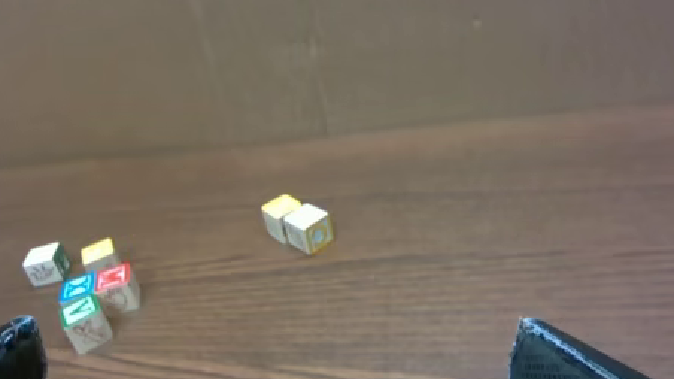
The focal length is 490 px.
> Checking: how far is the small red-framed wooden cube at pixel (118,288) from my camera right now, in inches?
I'd say 16.1 inches.
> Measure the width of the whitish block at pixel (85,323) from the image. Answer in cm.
About 3.1 centimetres across.
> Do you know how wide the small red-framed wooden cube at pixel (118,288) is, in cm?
3.4 centimetres
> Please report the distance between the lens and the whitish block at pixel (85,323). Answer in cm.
Approximately 38.2 centimetres.
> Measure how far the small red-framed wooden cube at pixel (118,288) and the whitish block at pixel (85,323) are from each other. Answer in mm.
39 millimetres or so.
